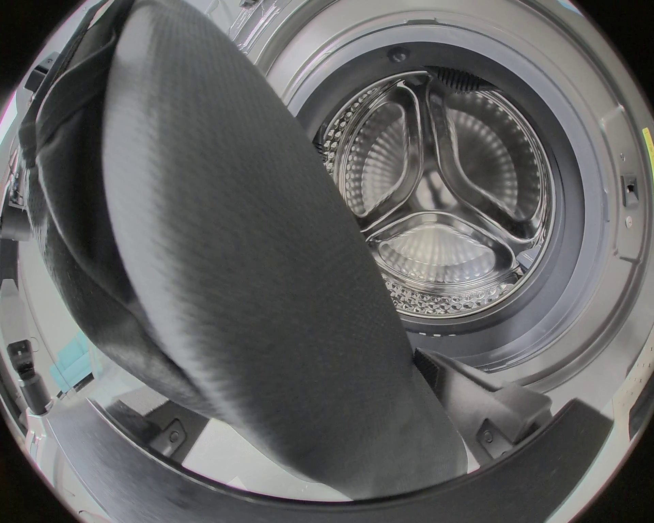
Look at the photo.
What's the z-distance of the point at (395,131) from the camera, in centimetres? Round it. 33 cm
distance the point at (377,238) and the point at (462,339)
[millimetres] 351 mm
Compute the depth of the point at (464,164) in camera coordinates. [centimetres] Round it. 27 cm
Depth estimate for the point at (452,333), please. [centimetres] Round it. 19 cm
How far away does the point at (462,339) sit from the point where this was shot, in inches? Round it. 7 in
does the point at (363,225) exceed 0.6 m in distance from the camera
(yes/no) no
